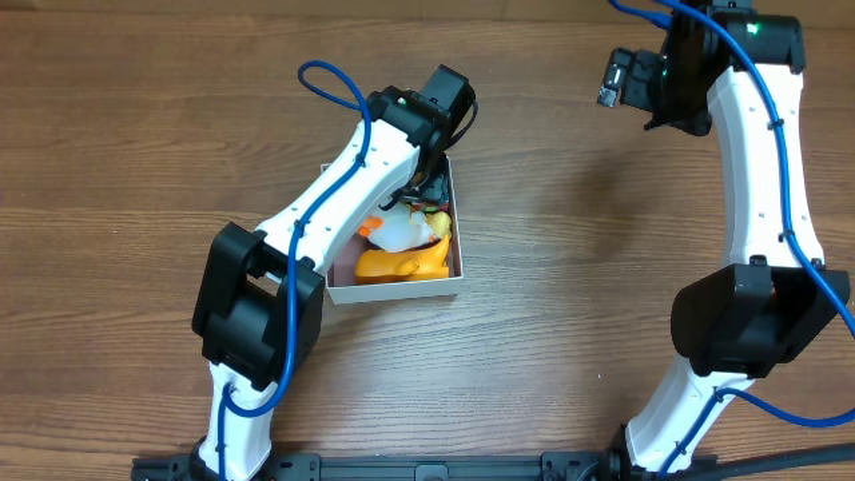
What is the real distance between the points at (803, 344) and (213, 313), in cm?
49.2
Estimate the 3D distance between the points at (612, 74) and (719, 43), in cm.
19.1
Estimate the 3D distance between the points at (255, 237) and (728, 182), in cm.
40.3
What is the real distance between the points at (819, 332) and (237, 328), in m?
0.475
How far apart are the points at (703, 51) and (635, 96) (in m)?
0.163
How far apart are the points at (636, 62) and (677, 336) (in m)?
0.329
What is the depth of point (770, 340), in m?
0.513
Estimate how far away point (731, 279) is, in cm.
46.8
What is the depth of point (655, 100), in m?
0.699
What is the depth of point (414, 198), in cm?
77.9
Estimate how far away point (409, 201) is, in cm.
79.1
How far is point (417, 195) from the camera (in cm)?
77.6
